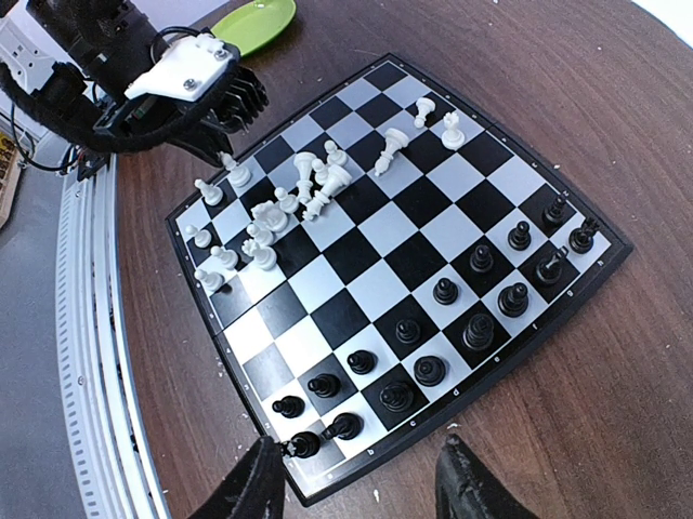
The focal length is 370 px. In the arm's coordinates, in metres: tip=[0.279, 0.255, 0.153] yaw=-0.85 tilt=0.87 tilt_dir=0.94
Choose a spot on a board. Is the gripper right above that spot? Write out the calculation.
Board: pixel (360, 269)
Going straight down, the gripper lands at: (409, 430)
Error right in the picture ≈ -0.027 m
Error up in the picture ≈ 0.107 m
Picture right, in the arm's axes = (cos(yaw), sin(yaw)) = (cos(-0.85), sin(-0.85)) = (0.660, -0.751)
Picture up, in the arm's axes = (-sin(yaw), cos(yaw)) = (0.751, 0.660)
Move = error right × picture right + error up × picture up = -0.027 × (0.660, -0.751) + 0.107 × (0.751, 0.660) = (0.063, 0.091) m
Target = tip + move = (0.279, 0.255) + (0.063, 0.091) = (0.342, 0.346) m
Distance to move = √(0.063² + 0.091²) = 0.111 m
Lined up (within 0.02 m)? 0.111 ≥ 0.02, so no
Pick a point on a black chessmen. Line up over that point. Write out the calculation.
Black chessmen: pixel (513, 297)
Going straight down, the gripper lands at: (409, 430)
Error right in the picture ≈ 0.066 m
Error up in the picture ≈ 0.069 m
Picture right, in the arm's axes = (cos(yaw), sin(yaw)) = (cos(-0.85), sin(-0.85)) = (0.660, -0.751)
Picture up, in the arm's axes = (-sin(yaw), cos(yaw)) = (0.751, 0.660)
Move = error right × picture right + error up × picture up = 0.066 × (0.660, -0.751) + 0.069 × (0.751, 0.660) = (0.095, -0.004) m
Target = tip + move = (0.279, 0.255) + (0.095, -0.004) = (0.374, 0.251) m
Distance to move = √(0.095² + (-0.004)²) = 0.095 m
Lined up before moving (within 0.02 m)? 0.095 ≥ 0.02, so no
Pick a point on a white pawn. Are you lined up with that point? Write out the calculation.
White pawn: pixel (287, 200)
Going straight down, the gripper lands at: (409, 430)
Error right in the picture ≈ -0.081 m
Error up in the picture ≈ 0.166 m
Picture right, in the arm's axes = (cos(yaw), sin(yaw)) = (cos(-0.85), sin(-0.85)) = (0.660, -0.751)
Picture up, in the arm's axes = (-sin(yaw), cos(yaw)) = (0.751, 0.660)
Move = error right × picture right + error up × picture up = -0.081 × (0.660, -0.751) + 0.166 × (0.751, 0.660) = (0.071, 0.170) m
Target = tip + move = (0.279, 0.255) + (0.071, 0.170) = (0.350, 0.425) m
Distance to move = √(0.071² + 0.170²) = 0.184 m
Lined up (within 0.02 m)? 0.184 ≥ 0.02, so no
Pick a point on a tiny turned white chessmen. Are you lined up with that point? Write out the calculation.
Tiny turned white chessmen: pixel (453, 137)
Going straight down, the gripper lands at: (409, 430)
Error right in the picture ≈ 0.049 m
Error up in the picture ≈ 0.199 m
Picture right, in the arm's axes = (cos(yaw), sin(yaw)) = (cos(-0.85), sin(-0.85)) = (0.660, -0.751)
Picture up, in the arm's axes = (-sin(yaw), cos(yaw)) = (0.751, 0.660)
Move = error right × picture right + error up × picture up = 0.049 × (0.660, -0.751) + 0.199 × (0.751, 0.660) = (0.182, 0.095) m
Target = tip + move = (0.279, 0.255) + (0.182, 0.095) = (0.461, 0.350) m
Distance to move = √(0.182² + 0.095²) = 0.205 m
Lined up (within 0.02 m)? 0.205 ≥ 0.02, so no
